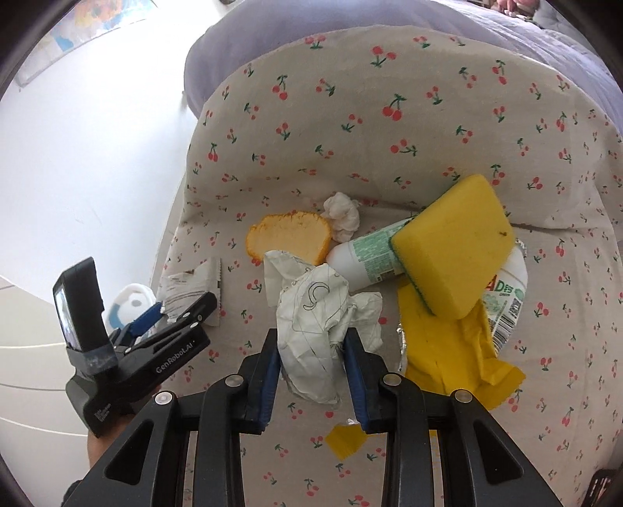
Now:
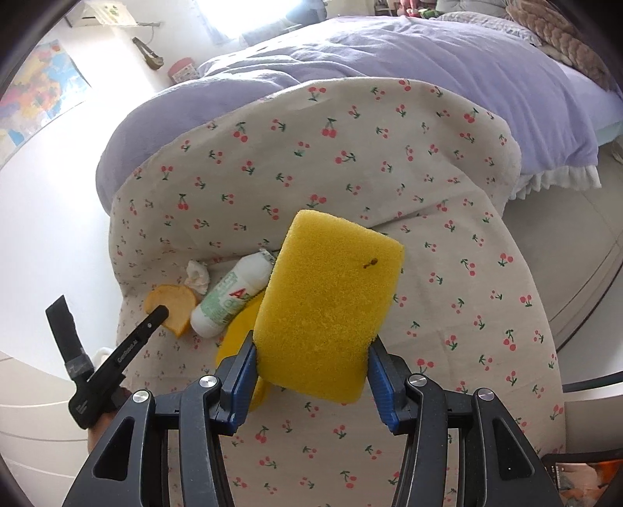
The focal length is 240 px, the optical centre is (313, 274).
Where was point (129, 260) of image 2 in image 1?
[227, 170]
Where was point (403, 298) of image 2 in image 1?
[570, 310]
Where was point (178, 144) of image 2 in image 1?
[407, 34]
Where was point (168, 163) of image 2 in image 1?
[388, 47]
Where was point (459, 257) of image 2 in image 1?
[600, 285]
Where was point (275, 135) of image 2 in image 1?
[529, 98]
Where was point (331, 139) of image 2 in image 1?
[560, 131]
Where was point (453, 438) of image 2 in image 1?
[572, 445]
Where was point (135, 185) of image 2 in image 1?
[304, 56]
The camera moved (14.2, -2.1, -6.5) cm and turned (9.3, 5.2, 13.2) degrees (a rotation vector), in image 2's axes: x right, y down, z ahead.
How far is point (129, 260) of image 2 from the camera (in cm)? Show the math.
Match in image 1: (227, 170)
Lens distortion: too large to triangulate
Depth by eye ≈ 25.7 cm
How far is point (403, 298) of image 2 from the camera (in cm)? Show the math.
Match in image 1: (570, 310)
Lens distortion: too large to triangulate
Depth by eye ≈ 19.9 cm
